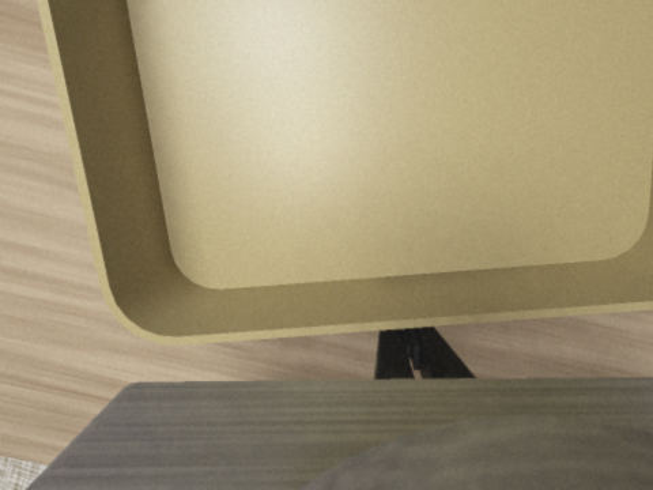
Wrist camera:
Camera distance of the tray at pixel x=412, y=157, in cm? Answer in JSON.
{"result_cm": 15}
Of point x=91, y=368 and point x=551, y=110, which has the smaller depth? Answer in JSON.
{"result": "point x=551, y=110"}
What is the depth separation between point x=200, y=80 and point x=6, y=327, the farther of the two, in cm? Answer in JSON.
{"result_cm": 3}
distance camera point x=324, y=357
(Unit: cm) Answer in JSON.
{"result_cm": 17}
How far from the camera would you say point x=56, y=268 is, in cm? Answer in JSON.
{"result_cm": 17}
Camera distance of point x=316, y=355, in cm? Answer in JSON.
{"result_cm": 17}
